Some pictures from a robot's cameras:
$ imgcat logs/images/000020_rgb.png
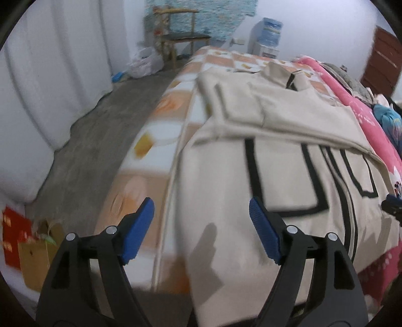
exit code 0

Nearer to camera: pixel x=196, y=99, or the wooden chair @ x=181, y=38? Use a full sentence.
Of pixel x=196, y=99 and the wooden chair @ x=181, y=38, the camera is closer to pixel x=196, y=99.
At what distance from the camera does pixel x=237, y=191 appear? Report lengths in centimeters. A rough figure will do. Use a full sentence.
Pixel x=237, y=191 has a depth from the camera of 17 centimeters.
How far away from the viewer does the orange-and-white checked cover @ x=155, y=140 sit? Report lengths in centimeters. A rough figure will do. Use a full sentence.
The depth of the orange-and-white checked cover @ x=155, y=140 is 21 centimeters.
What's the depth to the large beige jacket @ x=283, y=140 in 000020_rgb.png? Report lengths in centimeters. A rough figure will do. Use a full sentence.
The large beige jacket @ x=283, y=140 in 000020_rgb.png appears at a camera distance of 22 centimeters.
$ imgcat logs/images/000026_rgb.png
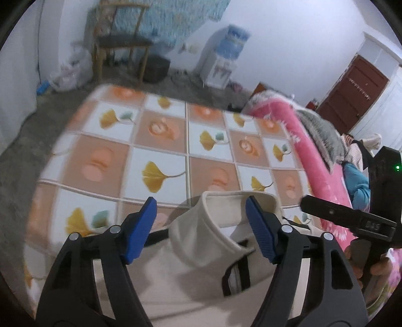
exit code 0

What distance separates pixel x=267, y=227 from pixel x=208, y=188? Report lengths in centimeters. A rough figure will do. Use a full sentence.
Measured point to point, pixel x=267, y=227 and pixel x=208, y=188 are 17 centimeters apart.
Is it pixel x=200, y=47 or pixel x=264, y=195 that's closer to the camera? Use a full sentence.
When pixel x=200, y=47 and pixel x=264, y=195 are compared by distance to the camera, the closer is pixel x=264, y=195.
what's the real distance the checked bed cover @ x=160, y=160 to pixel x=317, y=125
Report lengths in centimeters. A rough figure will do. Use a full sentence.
In the real scene, the checked bed cover @ x=160, y=160 and pixel x=317, y=125 are separated by 60 centimeters, point to point.
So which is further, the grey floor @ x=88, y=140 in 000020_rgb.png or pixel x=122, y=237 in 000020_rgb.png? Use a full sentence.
Seen from the camera, of the grey floor @ x=88, y=140 in 000020_rgb.png and pixel x=122, y=237 in 000020_rgb.png the further one is the grey floor @ x=88, y=140 in 000020_rgb.png.
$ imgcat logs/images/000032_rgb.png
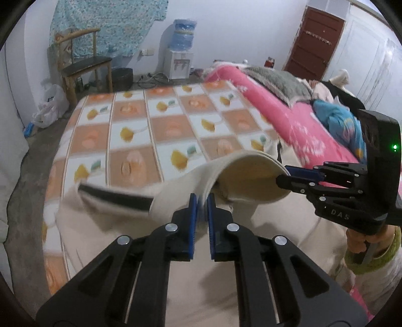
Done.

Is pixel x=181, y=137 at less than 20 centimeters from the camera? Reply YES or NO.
NO
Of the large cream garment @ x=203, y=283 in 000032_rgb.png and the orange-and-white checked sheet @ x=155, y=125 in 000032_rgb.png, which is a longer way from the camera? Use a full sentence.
Measured from the camera, the farther of the large cream garment @ x=203, y=283 in 000032_rgb.png and the orange-and-white checked sheet @ x=155, y=125 in 000032_rgb.png is the orange-and-white checked sheet.
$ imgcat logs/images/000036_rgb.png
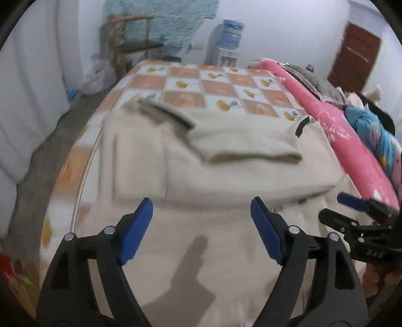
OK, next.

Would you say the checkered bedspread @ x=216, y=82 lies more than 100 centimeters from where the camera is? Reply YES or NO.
NO
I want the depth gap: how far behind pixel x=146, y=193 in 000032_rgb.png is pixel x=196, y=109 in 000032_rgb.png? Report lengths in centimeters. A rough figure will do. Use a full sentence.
Along the optical axis, pixel x=196, y=109 in 000032_rgb.png lies beyond pixel x=146, y=193 in 000032_rgb.png by 20 centimeters.
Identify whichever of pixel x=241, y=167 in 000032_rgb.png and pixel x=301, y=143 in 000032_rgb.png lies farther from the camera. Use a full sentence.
Of pixel x=241, y=167 in 000032_rgb.png and pixel x=301, y=143 in 000032_rgb.png, the more distant from the viewpoint is pixel x=301, y=143 in 000032_rgb.png.
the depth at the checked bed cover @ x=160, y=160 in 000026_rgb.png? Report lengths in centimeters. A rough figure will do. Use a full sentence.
The distance between the lens and the checked bed cover @ x=160, y=160 in 000026_rgb.png is 24 centimeters.
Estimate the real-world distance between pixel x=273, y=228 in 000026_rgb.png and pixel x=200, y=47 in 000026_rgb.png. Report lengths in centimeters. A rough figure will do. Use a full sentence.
The direct distance between pixel x=273, y=228 in 000026_rgb.png and pixel x=200, y=47 in 000026_rgb.png works out to 181 centimeters.
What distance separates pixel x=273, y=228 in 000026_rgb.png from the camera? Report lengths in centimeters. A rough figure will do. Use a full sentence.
Seen from the camera, pixel x=273, y=228 in 000026_rgb.png lies at a depth of 7 centimeters.
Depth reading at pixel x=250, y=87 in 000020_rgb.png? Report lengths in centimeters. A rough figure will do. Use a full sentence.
From where the picture was taken, pixel x=250, y=87 in 000020_rgb.png is about 28 centimeters away.
